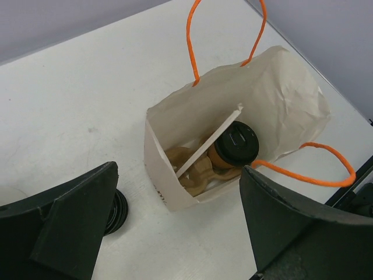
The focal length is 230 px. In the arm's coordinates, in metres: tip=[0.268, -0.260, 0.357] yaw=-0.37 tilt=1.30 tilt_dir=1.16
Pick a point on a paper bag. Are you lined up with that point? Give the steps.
Paper bag: at (291, 110)
Spot straight below the gripper: (158, 217)
Error right in the image ≈ 0.177 m
Error up in the image ≈ 0.134 m
Image right, in the arm's axes = (cos(yaw), sin(yaw)) = (cos(-0.37), sin(-0.37)) = (0.932, -0.362)
Image up, in the arm's axes = (-sin(yaw), cos(yaw)) = (0.362, 0.932)
Move = error right × image right + error up × image up = 0.177 × (0.932, -0.362) + 0.134 × (0.362, 0.932) = (0.213, 0.061) m
New position = tip + move = (0.268, -0.260) + (0.213, 0.061) = (0.481, -0.199) m
Distance to move = √(0.213² + 0.061²) = 0.222 m
Lined up (within 0.02 m)? 0.222 ≥ 0.02, so no
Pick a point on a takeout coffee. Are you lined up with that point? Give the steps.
Takeout coffee: at (236, 143)
Spot straight below the gripper: (158, 217)
Error right in the image ≈ 0.129 m
Error up in the image ≈ 0.122 m
Image right, in the arm's axes = (cos(yaw), sin(yaw)) = (cos(-0.37), sin(-0.37)) = (0.932, -0.362)
Image up, in the arm's axes = (-sin(yaw), cos(yaw)) = (0.362, 0.932)
Move = error right × image right + error up × image up = 0.129 × (0.932, -0.362) + 0.122 × (0.362, 0.932) = (0.164, 0.067) m
New position = tip + move = (0.268, -0.260) + (0.164, 0.067) = (0.432, -0.193) m
Distance to move = √(0.164² + 0.067²) = 0.177 m
Lined up (within 0.02 m)? 0.177 ≥ 0.02, so no
